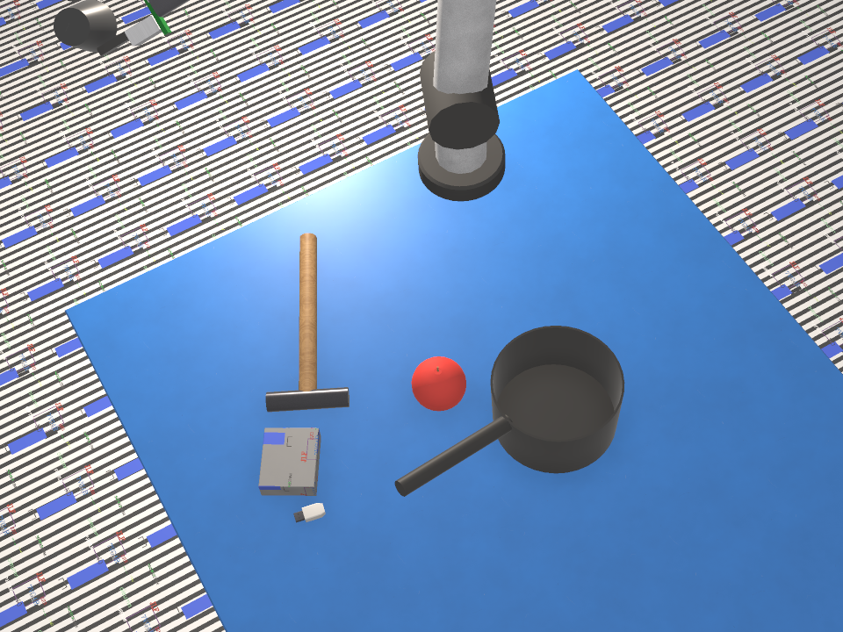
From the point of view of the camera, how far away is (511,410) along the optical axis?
178.0 cm

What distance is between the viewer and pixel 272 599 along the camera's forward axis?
1659 millimetres

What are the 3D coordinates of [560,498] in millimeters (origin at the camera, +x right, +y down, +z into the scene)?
(179, 234, 1713)

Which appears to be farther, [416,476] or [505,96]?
[505,96]

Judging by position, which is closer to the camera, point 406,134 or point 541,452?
point 541,452

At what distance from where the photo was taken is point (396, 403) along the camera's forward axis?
1799 millimetres

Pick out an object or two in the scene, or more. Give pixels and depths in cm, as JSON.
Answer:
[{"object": "cup", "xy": [85, 25], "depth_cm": 164.2}, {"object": "pot", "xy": [543, 403], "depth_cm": 178.3}]

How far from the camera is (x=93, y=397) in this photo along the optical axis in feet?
8.543

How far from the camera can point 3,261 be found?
279.2 centimetres

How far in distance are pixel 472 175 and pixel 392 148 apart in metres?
0.969

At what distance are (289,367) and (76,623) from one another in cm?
82.2

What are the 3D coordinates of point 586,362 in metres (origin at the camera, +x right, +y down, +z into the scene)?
(0.220, 0.063, 1.786)

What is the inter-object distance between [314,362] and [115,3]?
66.68 inches

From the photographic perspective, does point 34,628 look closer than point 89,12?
No

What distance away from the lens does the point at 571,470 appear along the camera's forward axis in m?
1.727

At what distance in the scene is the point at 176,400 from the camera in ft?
5.964

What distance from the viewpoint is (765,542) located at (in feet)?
5.467

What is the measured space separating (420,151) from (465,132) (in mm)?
144
